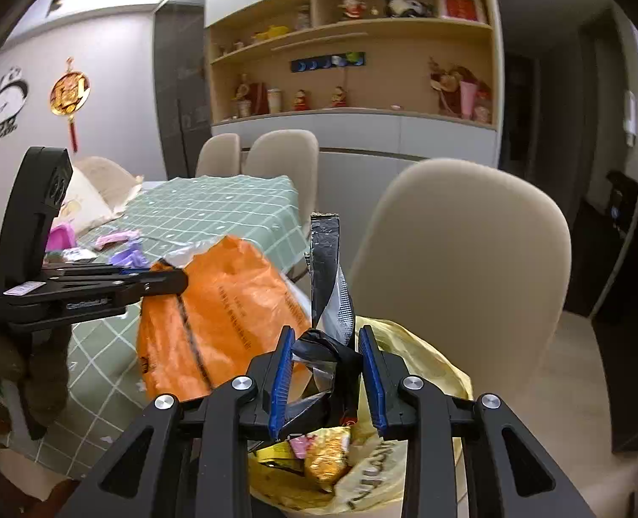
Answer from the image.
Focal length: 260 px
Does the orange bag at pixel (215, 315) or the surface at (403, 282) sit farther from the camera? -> the surface at (403, 282)
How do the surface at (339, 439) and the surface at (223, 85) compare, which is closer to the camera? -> the surface at (339, 439)
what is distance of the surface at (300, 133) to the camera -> approximately 98.4cm
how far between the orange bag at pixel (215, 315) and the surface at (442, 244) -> approximately 37.4cm
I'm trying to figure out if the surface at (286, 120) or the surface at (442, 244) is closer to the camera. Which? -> the surface at (442, 244)
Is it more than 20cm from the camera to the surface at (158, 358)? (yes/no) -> no
